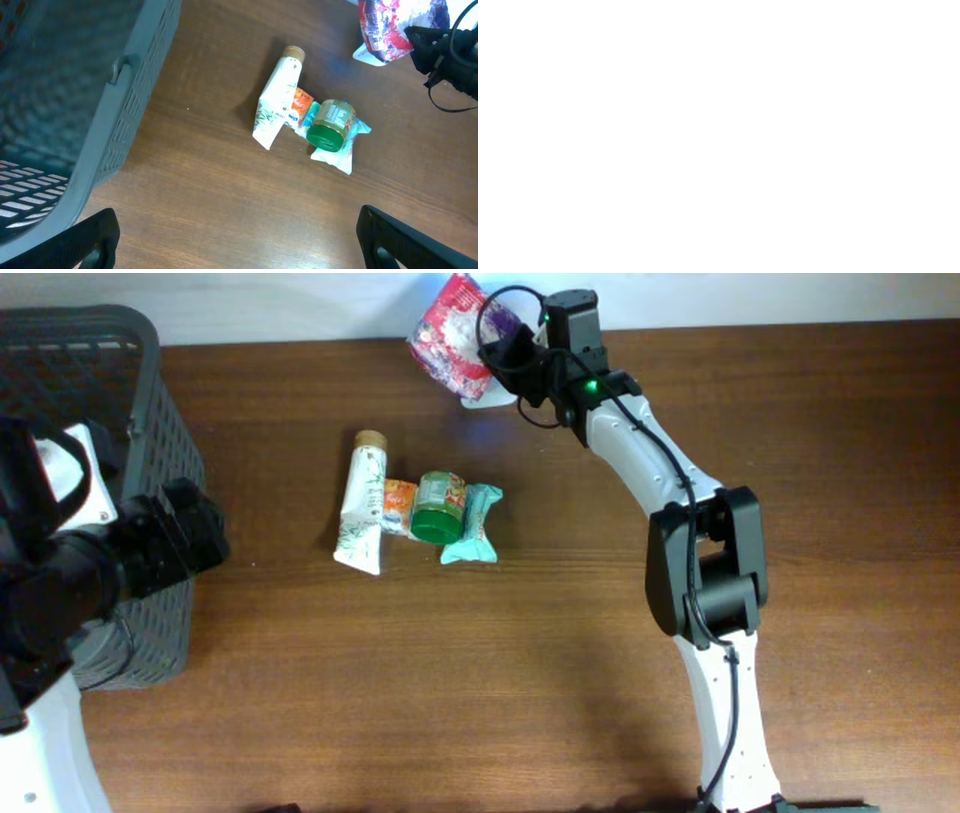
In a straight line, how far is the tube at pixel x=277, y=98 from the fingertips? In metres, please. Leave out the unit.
0.400

